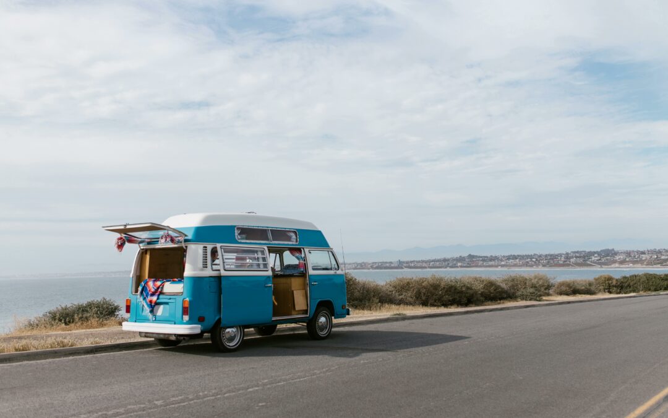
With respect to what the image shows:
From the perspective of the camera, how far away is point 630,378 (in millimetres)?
9297

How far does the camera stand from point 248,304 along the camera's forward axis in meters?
12.0

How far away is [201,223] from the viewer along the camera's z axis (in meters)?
11.6

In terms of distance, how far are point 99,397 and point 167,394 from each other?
848mm

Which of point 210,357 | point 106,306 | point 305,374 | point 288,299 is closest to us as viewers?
point 305,374

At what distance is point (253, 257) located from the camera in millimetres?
12359

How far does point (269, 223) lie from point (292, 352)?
284 cm

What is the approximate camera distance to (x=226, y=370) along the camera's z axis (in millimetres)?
9617

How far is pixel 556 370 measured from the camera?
389 inches

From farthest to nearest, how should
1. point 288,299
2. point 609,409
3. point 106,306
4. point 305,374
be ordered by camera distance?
point 106,306
point 288,299
point 305,374
point 609,409

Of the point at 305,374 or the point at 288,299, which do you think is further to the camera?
the point at 288,299

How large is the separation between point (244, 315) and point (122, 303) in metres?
34.9

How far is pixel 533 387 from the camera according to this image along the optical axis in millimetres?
8562

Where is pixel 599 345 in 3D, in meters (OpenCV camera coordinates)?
(5.84, 2.99, 12.99)

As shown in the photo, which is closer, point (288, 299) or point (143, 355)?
point (143, 355)

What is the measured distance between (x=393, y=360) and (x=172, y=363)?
391 centimetres

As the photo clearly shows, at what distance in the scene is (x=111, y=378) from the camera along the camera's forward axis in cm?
883

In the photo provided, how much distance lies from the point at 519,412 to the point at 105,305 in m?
16.3

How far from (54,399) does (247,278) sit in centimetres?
496

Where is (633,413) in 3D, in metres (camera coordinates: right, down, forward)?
(3.59, 2.45, 7.08)

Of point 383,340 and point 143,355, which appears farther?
point 383,340

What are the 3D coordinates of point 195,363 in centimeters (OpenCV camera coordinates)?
(-241, 270, 1032)

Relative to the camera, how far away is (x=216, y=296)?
11422mm
